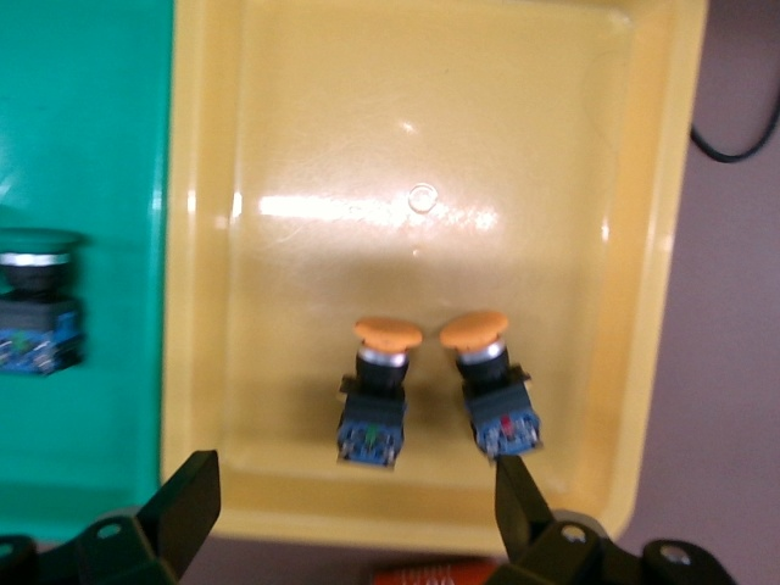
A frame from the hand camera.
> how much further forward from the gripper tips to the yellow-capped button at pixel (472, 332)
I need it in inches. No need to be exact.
4
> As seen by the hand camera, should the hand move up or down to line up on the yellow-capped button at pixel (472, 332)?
up
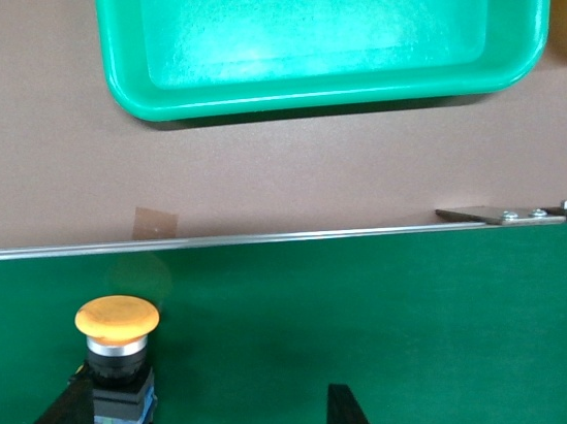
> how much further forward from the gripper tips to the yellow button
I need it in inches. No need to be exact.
1
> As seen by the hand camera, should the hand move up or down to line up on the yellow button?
up
